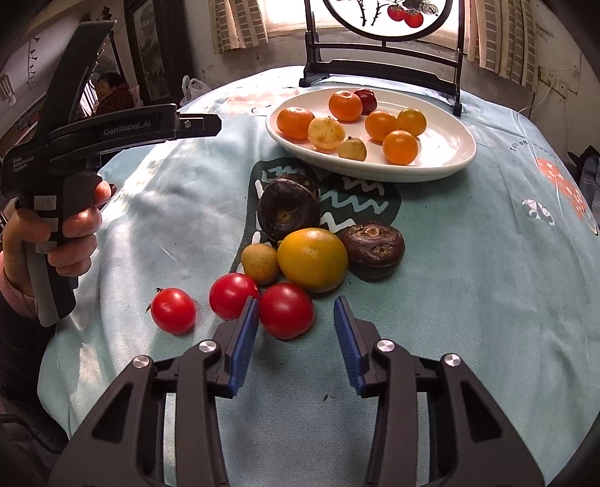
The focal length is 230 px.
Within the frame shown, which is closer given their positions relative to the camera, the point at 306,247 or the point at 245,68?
the point at 306,247

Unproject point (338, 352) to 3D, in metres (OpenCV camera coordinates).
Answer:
(0.023, 0.061, 0.119)

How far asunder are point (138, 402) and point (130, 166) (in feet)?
1.315

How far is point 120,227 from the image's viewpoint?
0.201 m

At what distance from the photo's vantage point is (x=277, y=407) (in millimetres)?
101

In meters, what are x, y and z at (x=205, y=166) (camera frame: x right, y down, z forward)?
(-0.112, -0.095, 0.256)

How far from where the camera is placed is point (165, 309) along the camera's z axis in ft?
0.393

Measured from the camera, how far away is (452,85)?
12.79 inches

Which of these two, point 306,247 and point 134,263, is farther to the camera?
point 134,263

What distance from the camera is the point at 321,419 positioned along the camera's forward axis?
0.095m

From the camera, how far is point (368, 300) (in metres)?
0.136

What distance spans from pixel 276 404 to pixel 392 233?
0.408 feet

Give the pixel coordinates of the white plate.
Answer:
(442, 165)

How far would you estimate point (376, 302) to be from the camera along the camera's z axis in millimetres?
134

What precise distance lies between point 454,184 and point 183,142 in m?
0.380

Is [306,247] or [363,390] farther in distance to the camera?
[306,247]

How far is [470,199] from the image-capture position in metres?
0.176

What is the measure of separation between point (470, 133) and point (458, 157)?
0.165 feet

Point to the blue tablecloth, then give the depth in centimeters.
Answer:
(469, 300), 12.1 centimeters
